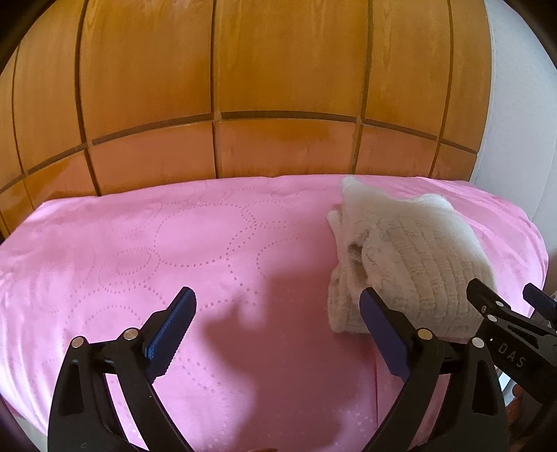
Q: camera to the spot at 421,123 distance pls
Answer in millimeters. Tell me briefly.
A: Somewhere near 529 millimeters.
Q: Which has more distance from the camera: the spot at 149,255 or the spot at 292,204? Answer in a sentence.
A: The spot at 292,204 is farther.
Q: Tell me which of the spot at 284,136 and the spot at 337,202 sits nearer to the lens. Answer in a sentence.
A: That would be the spot at 337,202.
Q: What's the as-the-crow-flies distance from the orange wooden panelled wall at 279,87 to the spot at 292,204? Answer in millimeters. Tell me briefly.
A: Estimated: 286 millimeters.
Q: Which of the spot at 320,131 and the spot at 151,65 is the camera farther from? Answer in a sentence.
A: The spot at 320,131 is more distant.
